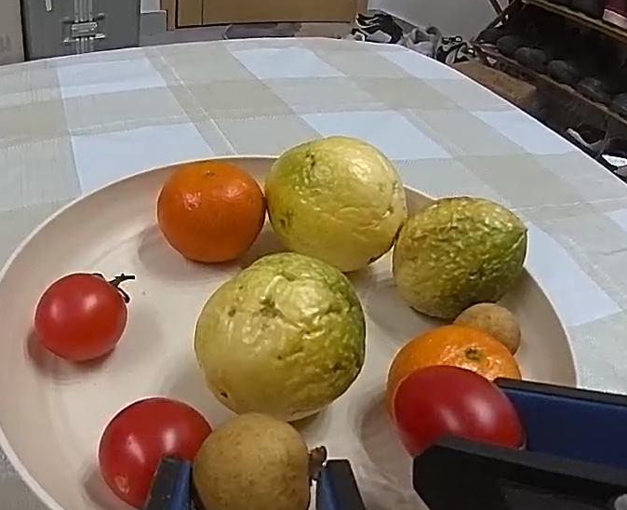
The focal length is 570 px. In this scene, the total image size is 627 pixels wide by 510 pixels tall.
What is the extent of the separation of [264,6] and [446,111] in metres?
2.995

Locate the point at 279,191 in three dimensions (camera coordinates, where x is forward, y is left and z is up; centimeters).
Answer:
(26.0, 1.5, 2.9)

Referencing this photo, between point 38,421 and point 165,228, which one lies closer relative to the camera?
point 38,421

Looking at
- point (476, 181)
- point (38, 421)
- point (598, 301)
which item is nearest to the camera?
point (38, 421)

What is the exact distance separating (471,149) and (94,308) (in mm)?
327

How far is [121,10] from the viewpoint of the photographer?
6.209 ft

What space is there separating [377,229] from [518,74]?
1.917 meters

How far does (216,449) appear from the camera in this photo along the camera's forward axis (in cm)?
12.6

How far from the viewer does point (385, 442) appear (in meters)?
0.201

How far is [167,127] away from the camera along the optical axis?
39.4cm

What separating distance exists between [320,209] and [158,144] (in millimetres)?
171

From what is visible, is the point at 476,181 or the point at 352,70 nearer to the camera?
the point at 476,181

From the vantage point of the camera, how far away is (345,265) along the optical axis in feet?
0.855

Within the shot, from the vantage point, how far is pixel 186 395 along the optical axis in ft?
0.675

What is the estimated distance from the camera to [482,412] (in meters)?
0.148

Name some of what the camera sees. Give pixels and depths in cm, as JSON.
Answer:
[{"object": "brown longan", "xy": [251, 480], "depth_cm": 12.0}, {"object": "plate", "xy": [9, 337], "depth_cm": 19.1}, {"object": "tomato", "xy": [144, 444], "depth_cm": 15.2}]

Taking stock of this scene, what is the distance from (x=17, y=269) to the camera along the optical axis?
0.212 metres

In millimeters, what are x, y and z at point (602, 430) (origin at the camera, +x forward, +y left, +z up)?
(137, -81, -45)
